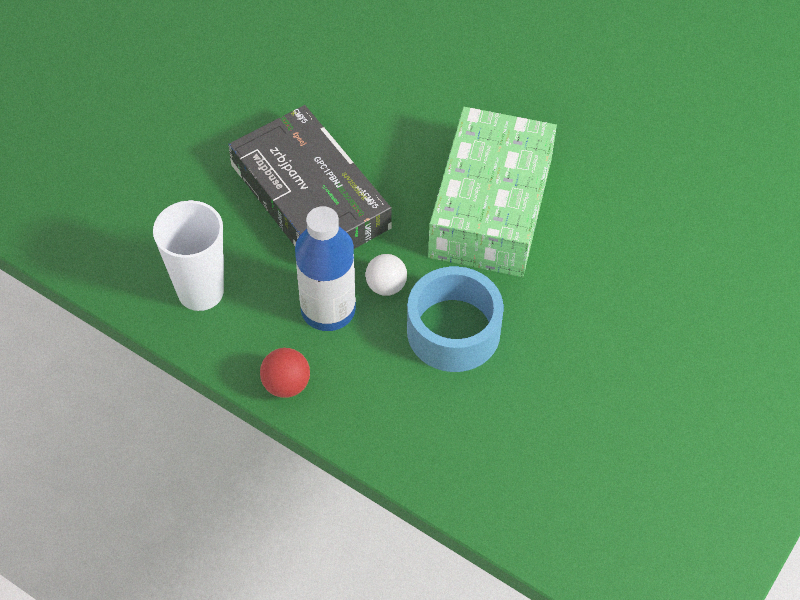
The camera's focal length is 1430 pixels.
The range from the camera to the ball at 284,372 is 1.4m.
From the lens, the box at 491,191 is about 1.5m away.
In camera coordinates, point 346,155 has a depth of 1.5m.
